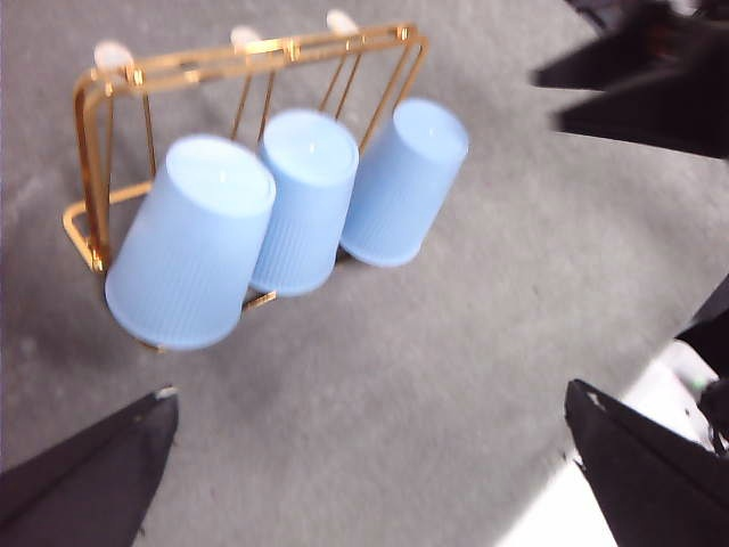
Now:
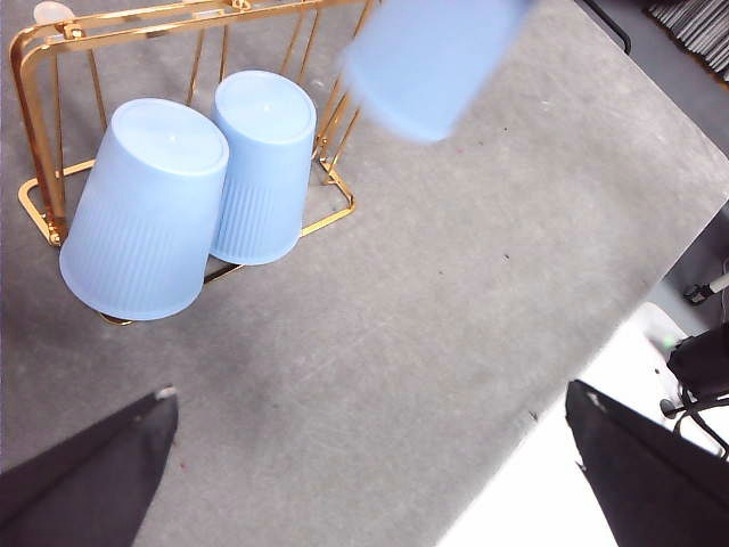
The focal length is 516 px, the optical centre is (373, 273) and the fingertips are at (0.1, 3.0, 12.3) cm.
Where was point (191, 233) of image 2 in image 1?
[233, 265]
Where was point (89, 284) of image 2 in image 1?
[133, 312]
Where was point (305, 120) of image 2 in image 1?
[349, 158]
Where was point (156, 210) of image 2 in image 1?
[202, 243]
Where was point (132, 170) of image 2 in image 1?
[184, 207]
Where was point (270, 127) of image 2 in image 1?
[316, 166]
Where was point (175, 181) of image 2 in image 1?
[223, 218]
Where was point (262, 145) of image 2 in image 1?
[307, 183]
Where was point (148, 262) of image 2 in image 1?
[192, 291]
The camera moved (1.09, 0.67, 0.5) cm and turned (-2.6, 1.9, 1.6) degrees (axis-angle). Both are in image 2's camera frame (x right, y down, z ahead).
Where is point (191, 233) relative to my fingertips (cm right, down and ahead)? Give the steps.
In image 1: (233, 265)
Lens distortion: small
With the camera's turn undone = (233, 265) rotated by (2.6, -1.9, -1.6) degrees = (214, 246)
Disparity in x = 214 - 191 = 23 px
Pixels from centre = 214 - 373 = -159 px
Depth = (focal length * move right - pixels from centre * move ahead) / disparity = (516 * 1.09 - (-159) * 0.5) / 23 = (562.44 - (-79.5)) / 23 = 641.94 / 23 = 27.9 cm
Right of the camera = (x - centre x) * depth / focal length = (191 - 373) * 27.9 / 516 = -9.8 cm
Down from the camera = (y - centre y) * depth / focal length = (233 - 273) * 27.9 / 516 = -2.2 cm
Offset = (right, down, depth) - fingertips = (-9.8, -2.2, 27.9) - (0.1, 3.0, 12.3) = (-9.9, -5.2, 15.6) cm
If I closed now, would that point be between the fingertips? no
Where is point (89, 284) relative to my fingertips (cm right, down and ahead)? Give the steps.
In image 1: (133, 312)
Lens distortion: small
With the camera's turn undone = (133, 312) rotated by (2.6, -1.9, -1.6) degrees = (113, 296)
Disparity in x = 113 - 89 = 24 px
Pixels from centre = 113 - 373 = -260 px
Depth = (focal length * move right - pixels from centre * move ahead) / disparity = (516 * 1.09 - (-260) * 0.5) / 24 = (562.44 - (-130)) / 24 = 692.44 / 24 = 28.9 cm
Right of the camera ≈ -15.8 cm
Down from the camera ≈ 0.6 cm
Offset = (right, down, depth) - fingertips = (-15.8, 0.6, 28.9) - (0.1, 3.0, 12.3) = (-15.9, -2.4, 16.6) cm
If I closed now, would that point be between the fingertips? no
